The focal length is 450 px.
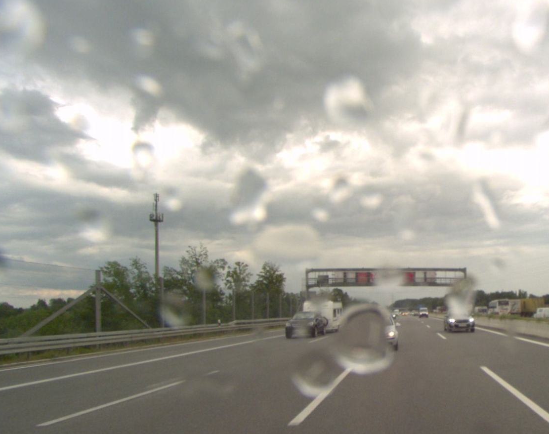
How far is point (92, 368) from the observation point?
1703cm

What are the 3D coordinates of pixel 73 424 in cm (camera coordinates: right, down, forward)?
(-311, 335, 791)

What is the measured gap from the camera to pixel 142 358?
65.6ft

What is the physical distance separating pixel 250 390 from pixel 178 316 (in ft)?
168

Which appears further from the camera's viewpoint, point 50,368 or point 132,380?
point 50,368

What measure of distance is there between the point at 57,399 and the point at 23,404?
0.57 m

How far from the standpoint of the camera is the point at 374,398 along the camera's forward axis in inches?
311

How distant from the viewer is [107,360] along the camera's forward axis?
65.4 ft

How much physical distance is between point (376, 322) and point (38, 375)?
36.8 feet

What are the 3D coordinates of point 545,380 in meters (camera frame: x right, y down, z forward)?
(5.84, 3.43, 8.29)

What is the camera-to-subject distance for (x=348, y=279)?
235ft

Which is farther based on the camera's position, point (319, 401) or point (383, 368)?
point (383, 368)

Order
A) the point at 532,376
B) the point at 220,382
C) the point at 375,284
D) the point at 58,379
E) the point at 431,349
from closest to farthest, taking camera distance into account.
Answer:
the point at 532,376
the point at 220,382
the point at 58,379
the point at 431,349
the point at 375,284

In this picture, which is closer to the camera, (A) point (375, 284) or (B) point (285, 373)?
(B) point (285, 373)

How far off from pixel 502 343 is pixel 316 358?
853 cm

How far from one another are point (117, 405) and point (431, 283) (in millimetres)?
63576

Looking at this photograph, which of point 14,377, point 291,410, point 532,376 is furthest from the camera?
point 14,377

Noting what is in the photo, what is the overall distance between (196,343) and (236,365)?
1358cm

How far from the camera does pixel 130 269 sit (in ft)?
220

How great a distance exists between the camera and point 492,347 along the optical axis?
1609 centimetres

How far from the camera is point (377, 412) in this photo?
22.0 feet

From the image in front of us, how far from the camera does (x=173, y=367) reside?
15.7m

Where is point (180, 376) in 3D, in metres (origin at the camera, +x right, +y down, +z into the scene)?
(-2.49, 4.39, 13.07)
